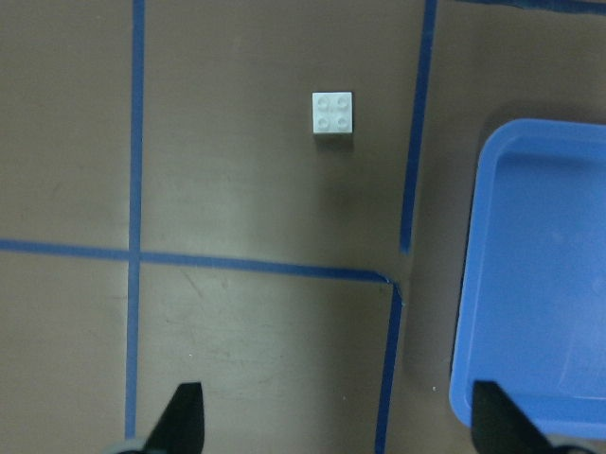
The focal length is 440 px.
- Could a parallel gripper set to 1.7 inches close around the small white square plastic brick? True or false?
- true
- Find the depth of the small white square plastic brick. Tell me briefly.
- Approximately 14.6 inches.
